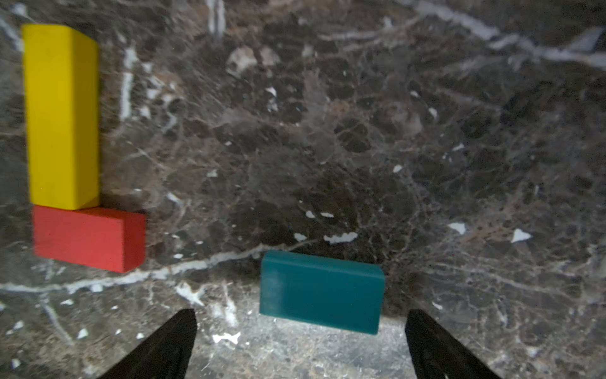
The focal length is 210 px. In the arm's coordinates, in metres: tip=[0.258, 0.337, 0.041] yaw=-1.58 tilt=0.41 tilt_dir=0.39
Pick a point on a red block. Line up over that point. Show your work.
Red block: pixel (88, 237)
Going straight down, the gripper lands at: (304, 302)
Offset right in the image ≈ -0.122 m
Offset up in the image ≈ 0.025 m
Image right, in the arm's axes = (cos(yaw), sin(yaw)) = (cos(-1.58), sin(-1.58)) = (-0.009, -1.000)
Image up, in the arm's axes = (-sin(yaw), cos(yaw)) = (1.000, -0.009)
Move = offset right · image right + offset up · image up = -0.122 · (-0.009, -1.000) + 0.025 · (1.000, -0.009) = (0.026, 0.122) m
Target = tip + move = (0.258, 0.337) + (0.026, 0.122) = (0.284, 0.459) m
Length of the move = √(0.026² + 0.122²) = 0.125 m
Already lined up (within 0.02 m)? 0.125 ≥ 0.02, so no
